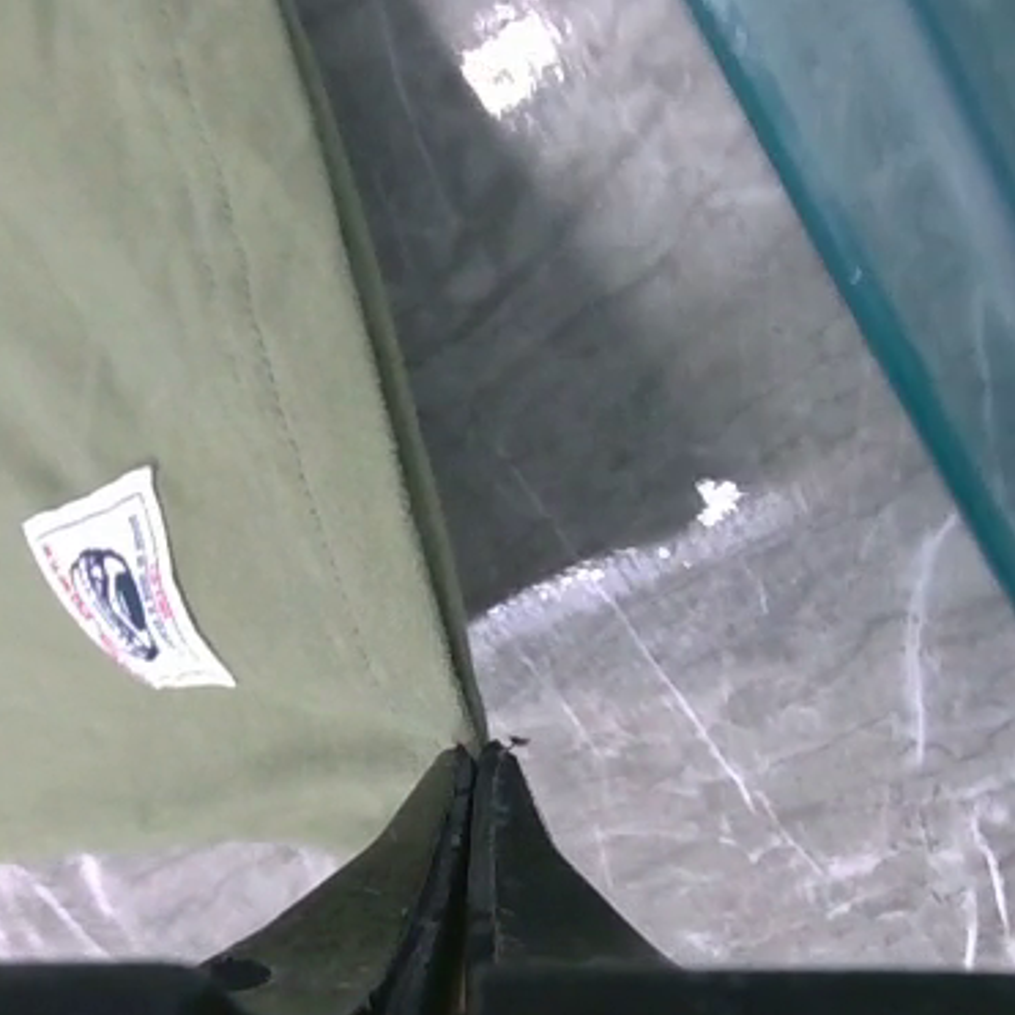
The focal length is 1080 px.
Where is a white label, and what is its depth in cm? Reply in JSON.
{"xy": [102, 551], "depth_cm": 24.1}
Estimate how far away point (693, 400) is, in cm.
17.9
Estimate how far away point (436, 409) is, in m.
0.194
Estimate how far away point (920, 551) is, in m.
0.180
